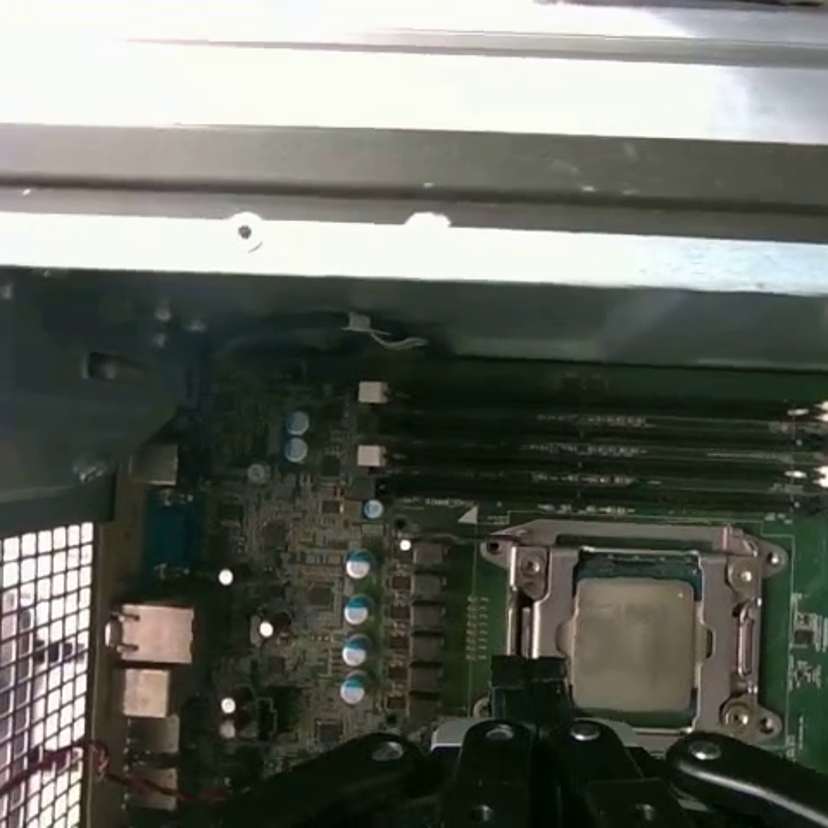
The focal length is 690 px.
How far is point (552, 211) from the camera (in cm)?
8.4
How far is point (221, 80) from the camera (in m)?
0.26
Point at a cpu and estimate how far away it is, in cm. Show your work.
Location: (632, 644)
Opposite edges: (566, 650), (697, 650)
Apparent size = 697 - 566 = 131 px
Physical size ≈ 4.2 cm
Distance = focal length · physical size / apparent size = 690 · 4.2 / 131 = 22.1 cm
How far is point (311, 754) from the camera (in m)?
0.23
